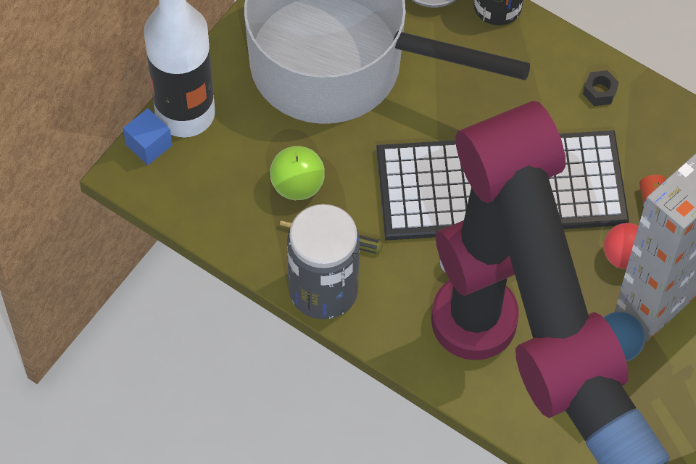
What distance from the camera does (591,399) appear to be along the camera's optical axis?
6.688 feet

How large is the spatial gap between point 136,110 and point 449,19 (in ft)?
2.103

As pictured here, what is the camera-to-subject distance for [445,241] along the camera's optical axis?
2323mm

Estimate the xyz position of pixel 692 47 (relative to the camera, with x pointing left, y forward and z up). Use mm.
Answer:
(-616, 3736, 330)

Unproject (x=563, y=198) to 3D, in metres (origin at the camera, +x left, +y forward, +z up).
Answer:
(-0.266, 2.578, 0.042)

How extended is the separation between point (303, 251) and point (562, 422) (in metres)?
0.371

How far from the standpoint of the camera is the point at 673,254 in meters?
2.308

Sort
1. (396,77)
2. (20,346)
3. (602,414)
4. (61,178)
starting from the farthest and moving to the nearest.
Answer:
(20,346)
(61,178)
(396,77)
(602,414)

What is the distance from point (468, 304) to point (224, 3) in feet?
3.253

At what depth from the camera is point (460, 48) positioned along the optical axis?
254.6 centimetres

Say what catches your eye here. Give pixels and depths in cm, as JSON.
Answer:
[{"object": "jar", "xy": [323, 262], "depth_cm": 238.6}, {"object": "cube", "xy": [147, 136], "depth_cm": 258.5}]

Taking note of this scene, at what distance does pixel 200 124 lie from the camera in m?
2.618

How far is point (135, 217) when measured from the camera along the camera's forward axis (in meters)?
2.581

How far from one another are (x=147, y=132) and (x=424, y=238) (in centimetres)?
36.7

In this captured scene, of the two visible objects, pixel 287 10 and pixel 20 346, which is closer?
pixel 287 10

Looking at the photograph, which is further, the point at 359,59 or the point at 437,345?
the point at 359,59

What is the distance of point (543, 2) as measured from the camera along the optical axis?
377.7cm

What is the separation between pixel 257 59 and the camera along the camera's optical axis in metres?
2.593
